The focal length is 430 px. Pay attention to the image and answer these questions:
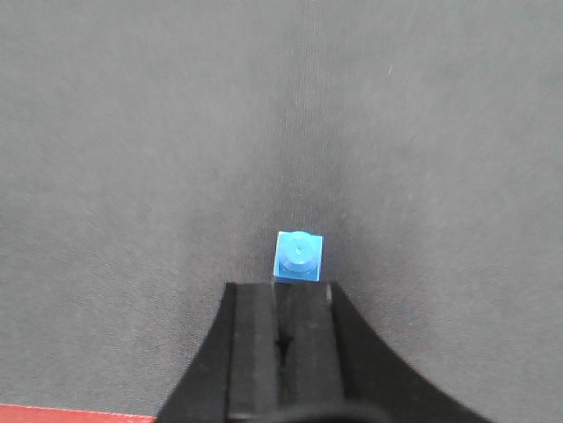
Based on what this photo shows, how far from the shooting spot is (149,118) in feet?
1.204

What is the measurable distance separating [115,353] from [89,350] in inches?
0.73

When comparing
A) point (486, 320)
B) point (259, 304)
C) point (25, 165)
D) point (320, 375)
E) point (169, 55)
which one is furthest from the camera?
point (169, 55)

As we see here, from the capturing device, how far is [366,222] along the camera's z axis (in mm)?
338

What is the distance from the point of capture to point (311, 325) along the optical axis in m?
0.098

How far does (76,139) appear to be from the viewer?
36.2 centimetres

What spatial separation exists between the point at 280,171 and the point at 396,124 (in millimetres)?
105

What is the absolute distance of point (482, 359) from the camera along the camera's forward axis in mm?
305

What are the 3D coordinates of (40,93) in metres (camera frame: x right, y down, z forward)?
(-0.202, -0.088, 0.375)

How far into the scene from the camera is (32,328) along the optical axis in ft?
1.017

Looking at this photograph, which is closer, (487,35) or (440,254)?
(440,254)

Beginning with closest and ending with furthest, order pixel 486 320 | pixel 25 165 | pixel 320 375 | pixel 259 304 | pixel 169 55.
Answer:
pixel 320 375
pixel 259 304
pixel 486 320
pixel 25 165
pixel 169 55

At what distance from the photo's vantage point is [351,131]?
0.362 metres

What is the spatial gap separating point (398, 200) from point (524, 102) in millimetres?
141

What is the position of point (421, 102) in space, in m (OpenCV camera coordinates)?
(0.119, -0.080, 0.370)

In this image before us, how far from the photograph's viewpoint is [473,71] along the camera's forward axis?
14.96 inches

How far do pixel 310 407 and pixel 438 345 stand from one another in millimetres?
260

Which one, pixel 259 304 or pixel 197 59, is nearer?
pixel 259 304

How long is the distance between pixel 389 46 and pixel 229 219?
20.9 centimetres

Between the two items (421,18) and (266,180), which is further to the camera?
(421,18)

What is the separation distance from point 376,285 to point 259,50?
0.731ft

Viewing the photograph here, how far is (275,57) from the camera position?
385 mm

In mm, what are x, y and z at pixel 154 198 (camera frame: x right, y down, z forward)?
(-99, 1, 346)
